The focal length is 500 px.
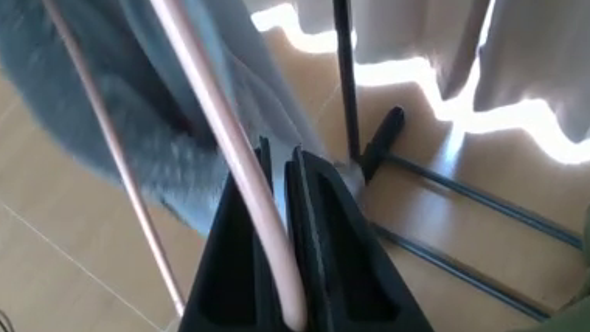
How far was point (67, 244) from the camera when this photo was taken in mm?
1158

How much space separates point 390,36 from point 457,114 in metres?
0.217

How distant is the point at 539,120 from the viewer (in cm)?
100.7

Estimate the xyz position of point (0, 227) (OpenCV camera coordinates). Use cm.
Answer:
(-74.7, 15.4, 120.6)

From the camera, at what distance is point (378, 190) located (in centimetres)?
102.2

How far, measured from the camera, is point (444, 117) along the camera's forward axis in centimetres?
104.2

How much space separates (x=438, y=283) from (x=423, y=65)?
41.0 centimetres

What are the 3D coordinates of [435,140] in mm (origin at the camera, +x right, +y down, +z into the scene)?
(268, -50, 1029)

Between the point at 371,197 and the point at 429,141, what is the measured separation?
156 millimetres

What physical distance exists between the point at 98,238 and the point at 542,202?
0.930m

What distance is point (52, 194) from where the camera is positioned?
1.212m

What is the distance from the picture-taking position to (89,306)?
1095 mm

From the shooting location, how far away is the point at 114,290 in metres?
1.098

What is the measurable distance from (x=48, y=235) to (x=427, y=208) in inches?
34.35

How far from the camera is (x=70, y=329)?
1082 mm

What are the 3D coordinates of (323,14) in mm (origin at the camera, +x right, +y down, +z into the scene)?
(51, -299, 1026)

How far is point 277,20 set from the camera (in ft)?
3.691

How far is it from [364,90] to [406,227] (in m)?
0.297
